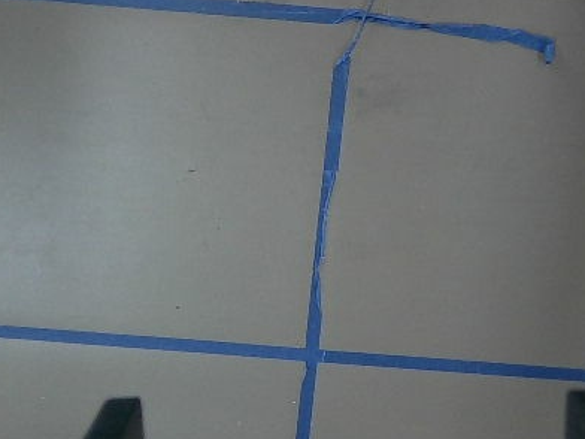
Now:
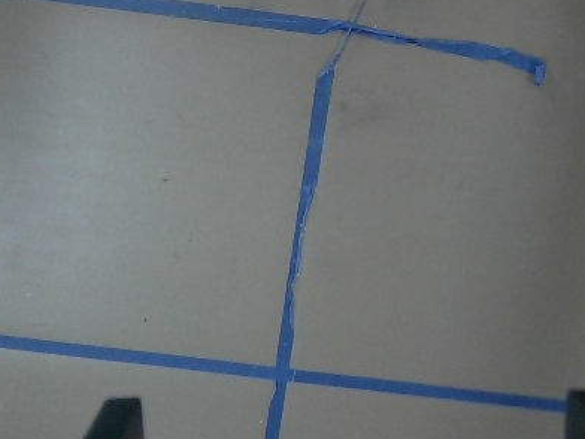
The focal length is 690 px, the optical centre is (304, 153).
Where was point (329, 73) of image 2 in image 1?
[345, 61]
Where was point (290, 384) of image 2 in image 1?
[320, 365]
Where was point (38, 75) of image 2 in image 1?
[67, 75]
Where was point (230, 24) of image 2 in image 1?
[249, 18]
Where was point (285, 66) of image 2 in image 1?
[303, 56]
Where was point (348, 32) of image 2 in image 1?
[362, 20]
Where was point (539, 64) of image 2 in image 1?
[548, 43]
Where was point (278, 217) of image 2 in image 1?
[302, 202]
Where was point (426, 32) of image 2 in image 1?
[437, 16]
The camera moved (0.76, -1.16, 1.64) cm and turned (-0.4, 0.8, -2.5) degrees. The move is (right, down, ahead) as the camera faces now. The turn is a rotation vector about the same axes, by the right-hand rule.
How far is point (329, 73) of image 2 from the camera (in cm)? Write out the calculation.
In image 1: (345, 61)
Lens distortion: small
With the camera's turn undone = (345, 61) rotated by (0.4, -0.8, 2.5) degrees = (339, 58)
Shift in y = 58 - 73 = -15 px
Pixels from centre = 58 - 153 = -95 px
Depth = (focal length × move down - pixels from centre × move ahead) / shift = (690 × (-1.16) - (-95) × 1.64) / (-15) = (-800.4 - (-155.8)) / (-15) = -644.6 / (-15) = 43.0 cm
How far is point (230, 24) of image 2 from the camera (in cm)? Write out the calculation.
In image 1: (249, 18)
Lens distortion: small
With the camera's turn undone = (249, 18) rotated by (0.4, -0.8, 2.5) degrees = (245, 10)
Shift in x = 245 - 230 = 15 px
Pixels from centre = 245 - 304 = -59 px
Depth = (focal length × move right - pixels from centre × move ahead) / shift = (690 × 0.76 - (-59) × 1.64) / 15 = (524.4 - (-96.76)) / 15 = 621.16 / 15 = 41.4 cm
